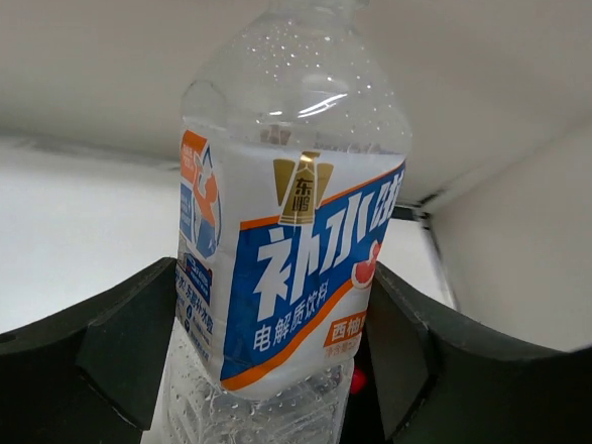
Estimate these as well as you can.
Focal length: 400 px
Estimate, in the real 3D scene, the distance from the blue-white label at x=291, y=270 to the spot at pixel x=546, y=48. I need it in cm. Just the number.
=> 62.6
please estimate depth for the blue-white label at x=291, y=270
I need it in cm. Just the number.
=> 10.5
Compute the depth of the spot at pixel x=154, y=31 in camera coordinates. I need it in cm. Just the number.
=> 43.2
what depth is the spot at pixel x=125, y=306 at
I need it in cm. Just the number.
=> 8.9
